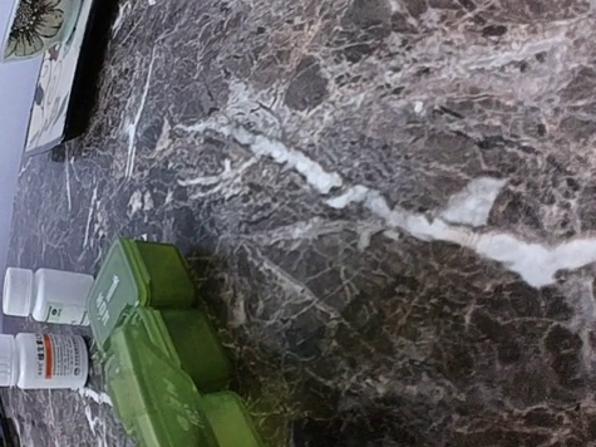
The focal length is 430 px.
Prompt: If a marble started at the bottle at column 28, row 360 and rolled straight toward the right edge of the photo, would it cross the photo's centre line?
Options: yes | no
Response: yes

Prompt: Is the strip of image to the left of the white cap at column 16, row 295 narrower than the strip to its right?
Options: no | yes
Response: yes

